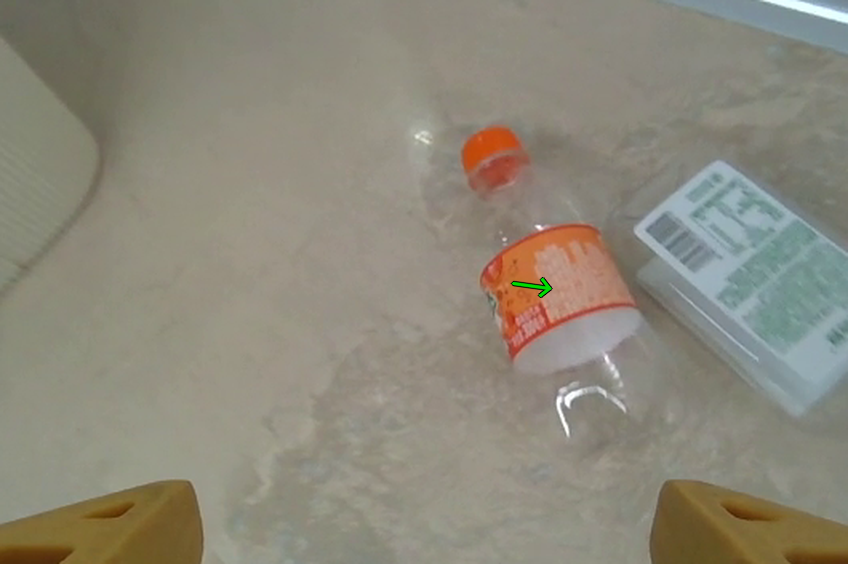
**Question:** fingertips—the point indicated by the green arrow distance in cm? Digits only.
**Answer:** 16.4

